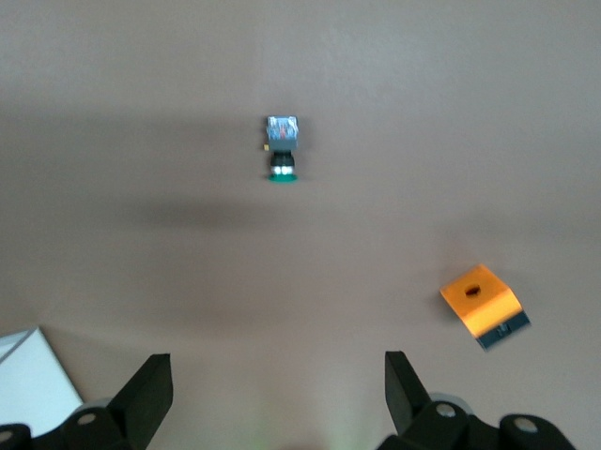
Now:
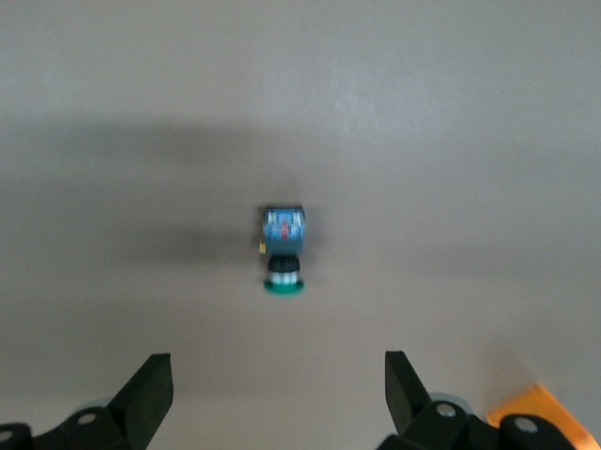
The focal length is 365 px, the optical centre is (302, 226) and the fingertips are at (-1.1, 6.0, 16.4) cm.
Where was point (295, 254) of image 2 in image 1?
[290, 152]
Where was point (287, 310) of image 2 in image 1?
[285, 198]
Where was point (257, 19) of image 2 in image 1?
out of view
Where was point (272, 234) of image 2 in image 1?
[273, 135]
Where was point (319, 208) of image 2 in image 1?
[311, 119]
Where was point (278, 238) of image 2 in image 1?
[278, 138]
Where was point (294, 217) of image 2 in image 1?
[290, 122]
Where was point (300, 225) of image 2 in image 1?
[295, 128]
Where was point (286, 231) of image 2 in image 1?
[284, 132]
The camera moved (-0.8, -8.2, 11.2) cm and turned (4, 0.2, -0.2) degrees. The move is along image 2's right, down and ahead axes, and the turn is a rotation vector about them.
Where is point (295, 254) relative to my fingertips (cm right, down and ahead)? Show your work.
In image 1: (290, 152)
Lens distortion: small
Without the rotation = (290, 152) rotated by (-4, -0.2, 0.2) degrees = (289, 178)
Disparity in y = 178 − 254 = -76 px
Pixels from centre = 178 − 226 = -48 px
Depth = (focal length × move down − pixels from centre × move ahead) ÷ disparity = (365 × (-8.2) − (-48) × 11.2) ÷ (-76) = (-2993 − (-537.6)) ÷ (-76) = -2455.4 ÷ (-76) = 32.3 cm
Right of the camera = (x − centre x) × depth ÷ focal length = (295 − 302) × 32.3 ÷ 365 = -0.6 cm
Down from the camera = (y − centre y) × depth ÷ focal length = (254 − 226) × 32.3 ÷ 365 = 2.5 cm
From the fingertips = (right, down, depth) − fingertips = (-0.6, 2.5, 32.3) − (-1.1, 6.0, 16.4) = (0.5, -3.5, 15.9) cm
If I closed now, would that point be between the fingertips? no
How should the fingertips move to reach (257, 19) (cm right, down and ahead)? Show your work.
In image 1: out of view, so can't triangulate
Estimated depth ≈ 28.6 cm
Right of the camera ≈ -3.6 cm
Down from the camera ≈ -16.5 cm
From the fingertips = (right, down, depth) − fingertips = (-3.6, -16.5, 28.6) − (-1.1, 6.0, 16.4) = (-2.5, -22.5, 12.2) cm
If I closed now, would that point be between the fingertips? no
